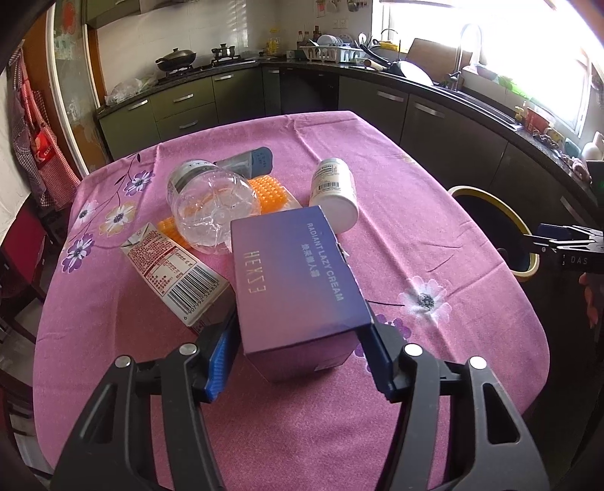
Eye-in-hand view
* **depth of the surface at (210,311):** 5 inches
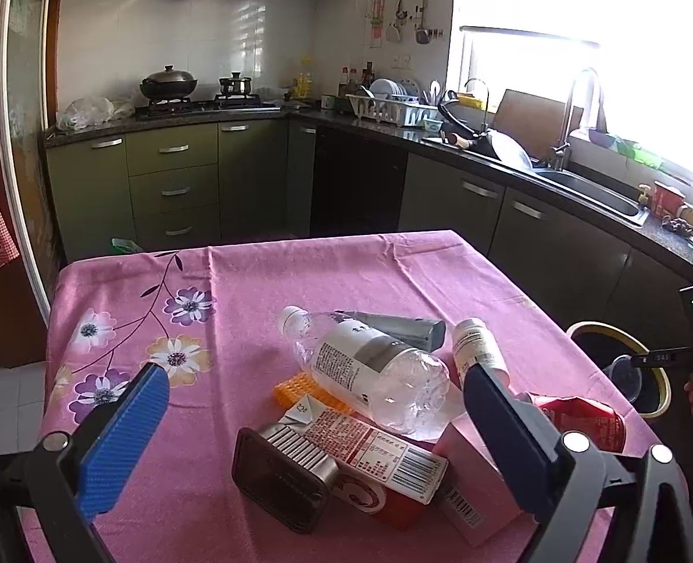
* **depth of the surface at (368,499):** 8 inches
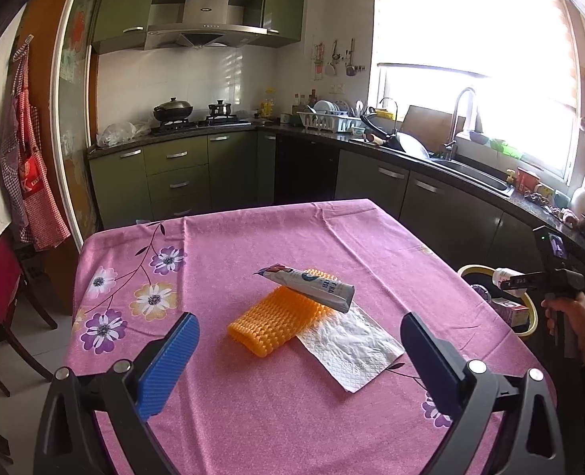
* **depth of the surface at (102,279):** 12 inches
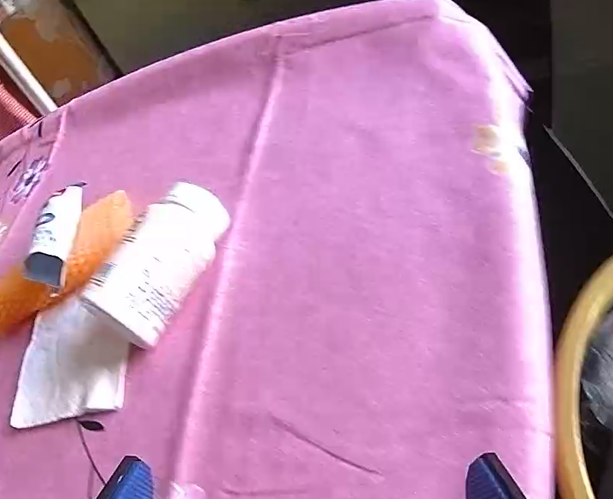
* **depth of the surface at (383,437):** 7 inches
